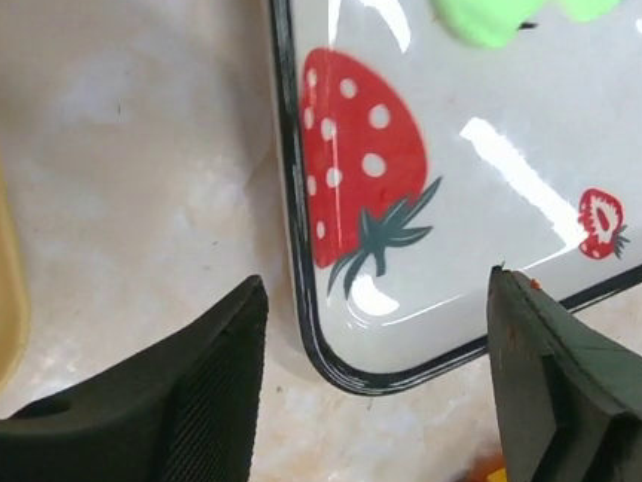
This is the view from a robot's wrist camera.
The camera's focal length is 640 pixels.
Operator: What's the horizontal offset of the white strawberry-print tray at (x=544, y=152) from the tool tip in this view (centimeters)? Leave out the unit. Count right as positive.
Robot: +6.5
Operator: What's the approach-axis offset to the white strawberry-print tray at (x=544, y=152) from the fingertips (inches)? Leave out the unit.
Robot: 4.1
